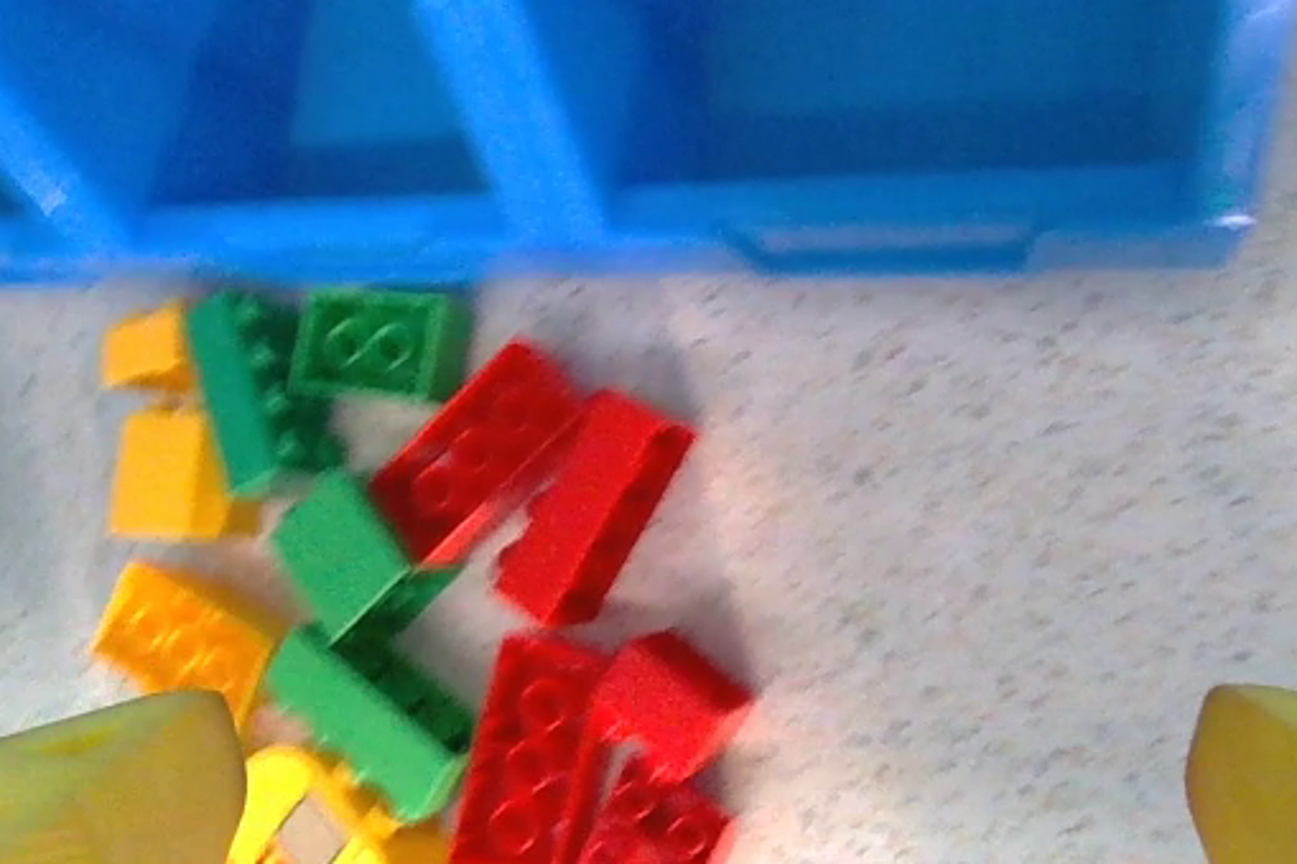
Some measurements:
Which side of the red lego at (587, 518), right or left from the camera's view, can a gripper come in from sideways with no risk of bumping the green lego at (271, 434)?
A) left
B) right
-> B) right
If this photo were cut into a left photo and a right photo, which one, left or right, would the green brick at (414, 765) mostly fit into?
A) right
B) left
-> B) left
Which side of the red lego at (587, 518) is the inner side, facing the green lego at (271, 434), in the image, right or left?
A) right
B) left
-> B) left
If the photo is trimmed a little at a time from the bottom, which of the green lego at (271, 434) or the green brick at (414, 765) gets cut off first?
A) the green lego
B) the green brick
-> B) the green brick
